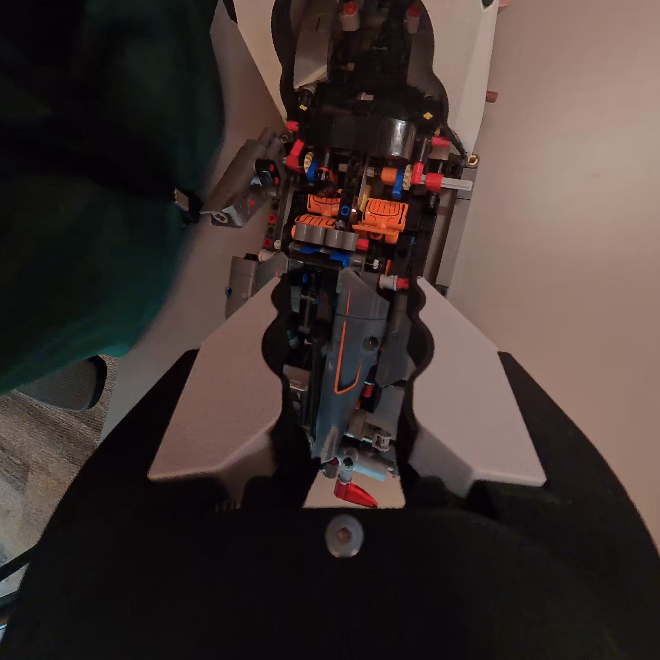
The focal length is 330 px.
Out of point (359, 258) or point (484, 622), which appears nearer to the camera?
point (484, 622)

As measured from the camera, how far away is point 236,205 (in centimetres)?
15.4

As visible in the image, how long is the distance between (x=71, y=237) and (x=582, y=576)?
223 mm

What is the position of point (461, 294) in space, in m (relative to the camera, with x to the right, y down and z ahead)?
(0.078, -0.022, 0.187)

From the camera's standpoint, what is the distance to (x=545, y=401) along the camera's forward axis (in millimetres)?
75

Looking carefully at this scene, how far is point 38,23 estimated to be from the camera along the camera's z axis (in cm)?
13.0

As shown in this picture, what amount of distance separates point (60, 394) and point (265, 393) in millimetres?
429

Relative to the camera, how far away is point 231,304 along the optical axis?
18.2 centimetres

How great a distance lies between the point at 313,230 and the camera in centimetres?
15.2

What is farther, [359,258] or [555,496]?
[359,258]

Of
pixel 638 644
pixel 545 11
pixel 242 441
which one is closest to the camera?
pixel 638 644

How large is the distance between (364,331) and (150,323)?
19.5 centimetres

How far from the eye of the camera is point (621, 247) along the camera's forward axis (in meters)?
0.16

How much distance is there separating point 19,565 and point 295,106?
1.21m

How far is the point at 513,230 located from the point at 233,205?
14.9 cm

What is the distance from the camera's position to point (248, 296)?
176mm

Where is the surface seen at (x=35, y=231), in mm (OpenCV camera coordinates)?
(-133, -46, 153)

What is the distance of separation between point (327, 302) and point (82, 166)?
0.14 m

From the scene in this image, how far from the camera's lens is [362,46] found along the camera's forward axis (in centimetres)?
15.3

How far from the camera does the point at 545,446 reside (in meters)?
0.07

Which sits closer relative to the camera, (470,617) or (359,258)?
(470,617)

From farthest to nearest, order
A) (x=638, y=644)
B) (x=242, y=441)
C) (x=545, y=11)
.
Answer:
(x=545, y=11) > (x=242, y=441) > (x=638, y=644)

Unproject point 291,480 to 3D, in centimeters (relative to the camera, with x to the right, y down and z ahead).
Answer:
(-2.0, 7.8, 17.8)
